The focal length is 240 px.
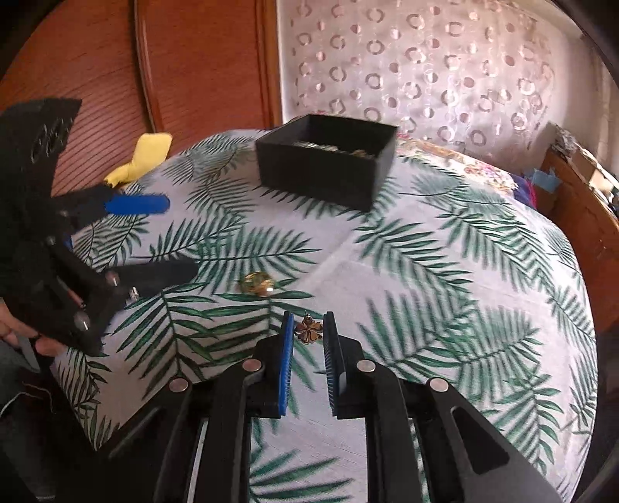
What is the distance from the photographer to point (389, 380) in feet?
0.229

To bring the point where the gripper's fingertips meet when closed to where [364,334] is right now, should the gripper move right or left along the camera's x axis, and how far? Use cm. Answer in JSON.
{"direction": "right", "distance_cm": 3.4}

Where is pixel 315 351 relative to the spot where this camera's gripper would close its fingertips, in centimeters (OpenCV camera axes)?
(0.3, 1.7, 0.6)

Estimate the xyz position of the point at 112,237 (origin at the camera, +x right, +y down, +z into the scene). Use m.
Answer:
(-0.243, -0.029, 0.219)

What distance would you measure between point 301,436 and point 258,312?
8.5 cm

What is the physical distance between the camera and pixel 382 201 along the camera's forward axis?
0.233m

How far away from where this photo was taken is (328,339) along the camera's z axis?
0.097 meters

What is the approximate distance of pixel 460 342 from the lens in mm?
130

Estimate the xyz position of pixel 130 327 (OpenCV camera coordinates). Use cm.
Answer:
(-13.9, 5.2, 14.3)

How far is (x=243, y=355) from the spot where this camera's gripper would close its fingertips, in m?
0.046

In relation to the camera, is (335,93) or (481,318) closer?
(481,318)

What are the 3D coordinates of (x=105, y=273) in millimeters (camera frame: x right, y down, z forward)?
(-94, 6, 80)

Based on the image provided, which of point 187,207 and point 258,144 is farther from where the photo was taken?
point 187,207

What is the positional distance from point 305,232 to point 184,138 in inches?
37.48

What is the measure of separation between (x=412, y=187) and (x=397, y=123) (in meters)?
1.906

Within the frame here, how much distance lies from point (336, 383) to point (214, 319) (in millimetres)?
106

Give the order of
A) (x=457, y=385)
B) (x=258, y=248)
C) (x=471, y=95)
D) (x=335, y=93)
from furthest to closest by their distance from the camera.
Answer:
1. (x=335, y=93)
2. (x=471, y=95)
3. (x=258, y=248)
4. (x=457, y=385)

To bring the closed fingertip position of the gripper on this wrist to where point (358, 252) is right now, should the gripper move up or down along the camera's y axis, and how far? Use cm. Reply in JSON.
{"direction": "up", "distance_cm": 4.3}

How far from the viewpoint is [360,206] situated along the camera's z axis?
219mm

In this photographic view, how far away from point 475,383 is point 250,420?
0.450 ft

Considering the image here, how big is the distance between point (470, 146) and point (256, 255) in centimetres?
211.0

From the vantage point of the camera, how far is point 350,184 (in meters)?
0.207

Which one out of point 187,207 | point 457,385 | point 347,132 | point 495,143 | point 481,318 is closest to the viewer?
point 457,385

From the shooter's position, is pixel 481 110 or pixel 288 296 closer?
pixel 288 296

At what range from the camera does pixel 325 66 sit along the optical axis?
1.570 meters

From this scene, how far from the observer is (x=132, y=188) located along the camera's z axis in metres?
0.300

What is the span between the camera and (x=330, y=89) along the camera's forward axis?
1722 millimetres
